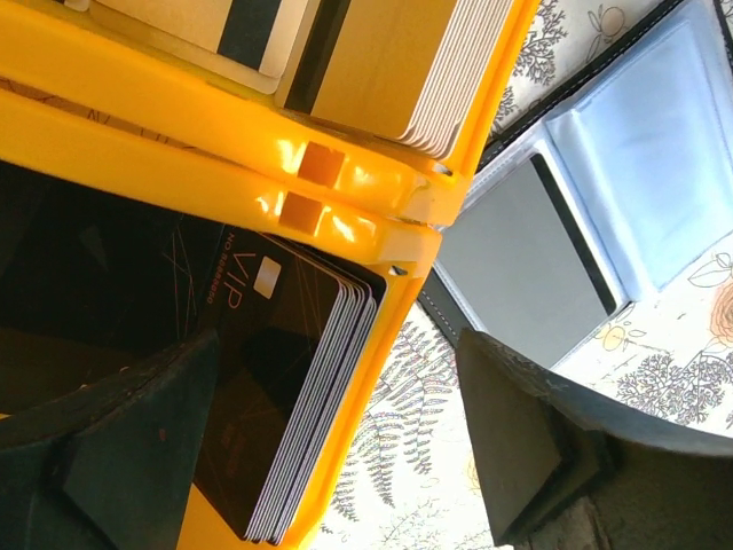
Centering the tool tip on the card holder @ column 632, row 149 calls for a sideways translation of 111 millimeters to the right.
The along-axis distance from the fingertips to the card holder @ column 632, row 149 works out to 77 millimeters.
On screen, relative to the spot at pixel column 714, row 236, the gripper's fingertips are lower.
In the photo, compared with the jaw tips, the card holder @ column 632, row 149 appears higher.
